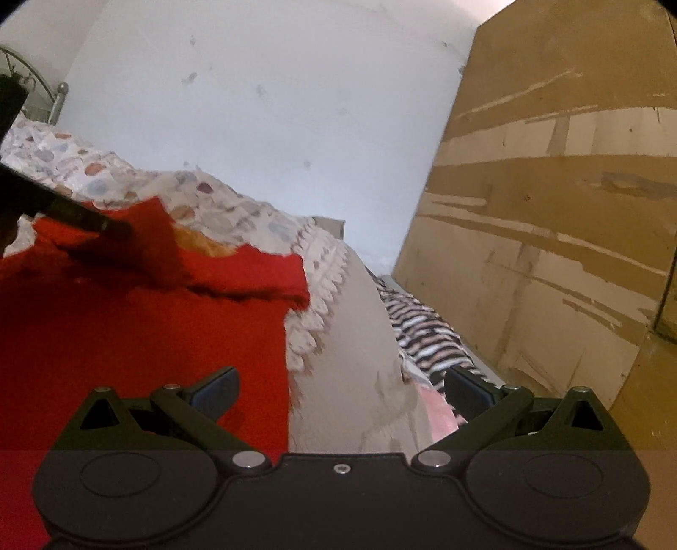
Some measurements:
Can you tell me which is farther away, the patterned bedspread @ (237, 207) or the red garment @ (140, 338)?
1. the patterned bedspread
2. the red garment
1.
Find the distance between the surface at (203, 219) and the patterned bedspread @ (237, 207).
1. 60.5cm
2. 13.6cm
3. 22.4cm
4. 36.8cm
2.
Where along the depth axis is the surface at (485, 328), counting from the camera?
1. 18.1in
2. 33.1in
2.
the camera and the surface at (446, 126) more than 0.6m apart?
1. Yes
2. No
1.
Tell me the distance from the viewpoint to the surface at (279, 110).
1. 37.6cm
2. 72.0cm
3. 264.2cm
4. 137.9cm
4.
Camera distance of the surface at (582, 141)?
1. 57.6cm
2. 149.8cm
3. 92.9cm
1.
